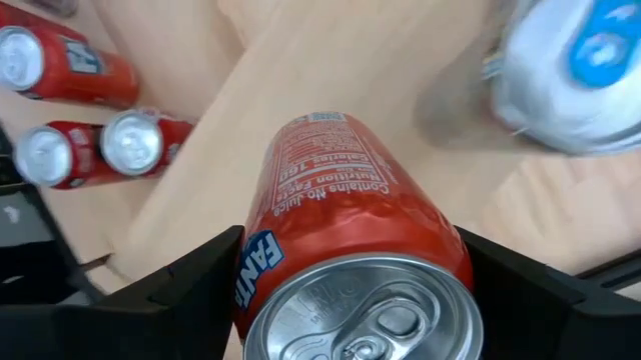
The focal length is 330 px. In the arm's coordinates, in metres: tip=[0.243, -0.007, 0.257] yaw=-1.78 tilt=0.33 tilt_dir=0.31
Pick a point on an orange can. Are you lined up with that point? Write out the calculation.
Orange can: at (350, 249)
Where the gripper would land: (349, 237)
Offset right in the image ≈ 0.004 m
Offset up in the image ≈ 0.007 m, after correcting for the viewing angle (in raw pixels, the point is below the landing spot)
Image right, in the arm's axes = (cos(yaw), sin(yaw)) = (cos(-1.78), sin(-1.78)) = (-0.208, -0.978)
Image up, in the arm's axes = (-sin(yaw), cos(yaw)) = (0.978, -0.208)
Move = offset right · image right + offset up · image up = 0.004 · (-0.208, -0.978) + 0.007 · (0.978, -0.208) = (0.006, -0.005) m
New position = tip + move = (0.243, -0.007) + (0.006, -0.005) = (0.249, -0.012) m
Length of the move = √(0.006² + (-0.005)²) = 0.008 m
Lined up (within 0.02 m)? 0.008 < 0.02, so yes
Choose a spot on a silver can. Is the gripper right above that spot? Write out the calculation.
Silver can: at (571, 81)
Where the gripper would land: (349, 237)
Offset right in the image ≈ 0.059 m
Offset up in the image ≈ 0.046 m
Image right, in the arm's axes = (cos(yaw), sin(yaw)) = (cos(-1.78), sin(-1.78)) = (-0.208, -0.978)
Image up, in the arm's axes = (-sin(yaw), cos(yaw)) = (0.978, -0.208)
Move = offset right · image right + offset up · image up = 0.059 · (-0.208, -0.978) + 0.046 · (0.978, -0.208) = (0.033, -0.067) m
New position = tip + move = (0.243, -0.007) + (0.033, -0.067) = (0.276, -0.074) m
Length of the move = √(0.033² + (-0.067)²) = 0.075 m
Lined up (within 0.02 m)? 0.075 ≥ 0.02, so no
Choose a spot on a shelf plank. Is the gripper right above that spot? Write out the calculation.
Shelf plank: at (331, 69)
Where the gripper would land: (349, 237)
Offset right in the image ≈ -0.022 m
Offset up in the image ≈ 0.087 m
Image right, in the arm's axes = (cos(yaw), sin(yaw)) = (cos(-1.78), sin(-1.78)) = (-0.208, -0.978)
Image up, in the arm's axes = (-sin(yaw), cos(yaw)) = (0.978, -0.208)
Move = offset right · image right + offset up · image up = -0.022 · (-0.208, -0.978) + 0.087 · (0.978, -0.208) = (0.090, 0.003) m
New position = tip + move = (0.243, -0.007) + (0.090, 0.003) = (0.333, -0.004) m
Length of the move = √(0.090² + 0.003²) = 0.090 m
Lined up (within 0.02 m)? 0.090 ≥ 0.02, so no
